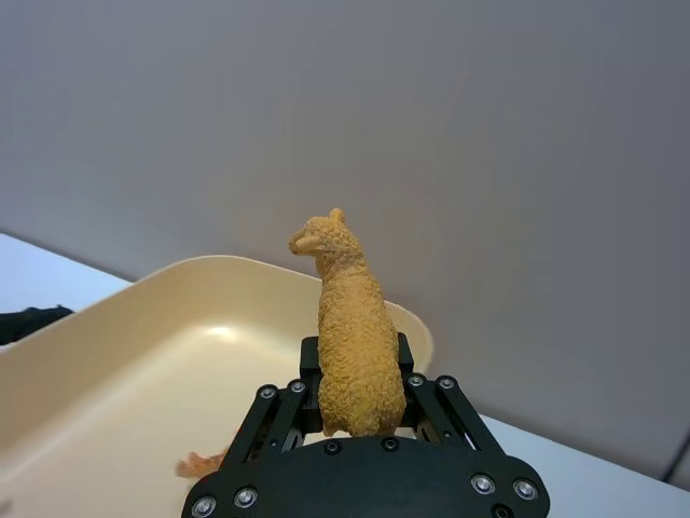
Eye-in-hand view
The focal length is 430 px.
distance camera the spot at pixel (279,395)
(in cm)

Roughly 14.7 cm

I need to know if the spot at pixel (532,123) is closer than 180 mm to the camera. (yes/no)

No

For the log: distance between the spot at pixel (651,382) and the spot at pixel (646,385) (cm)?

Roughly 0.5 cm

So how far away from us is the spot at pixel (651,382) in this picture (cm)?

Roughly 30.1 cm

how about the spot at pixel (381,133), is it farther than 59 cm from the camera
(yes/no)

No

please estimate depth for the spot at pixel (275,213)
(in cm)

Roughly 38.2 cm

